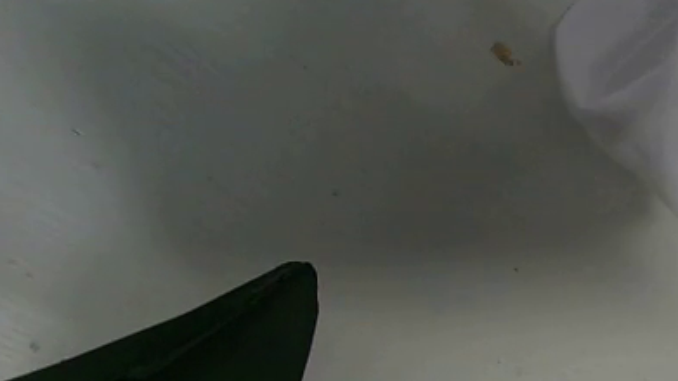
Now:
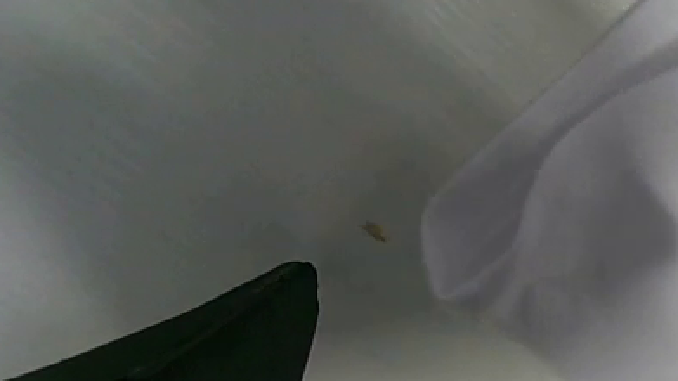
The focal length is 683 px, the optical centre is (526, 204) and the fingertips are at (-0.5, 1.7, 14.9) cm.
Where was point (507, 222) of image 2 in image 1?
[662, 27]
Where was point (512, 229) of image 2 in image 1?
[669, 34]
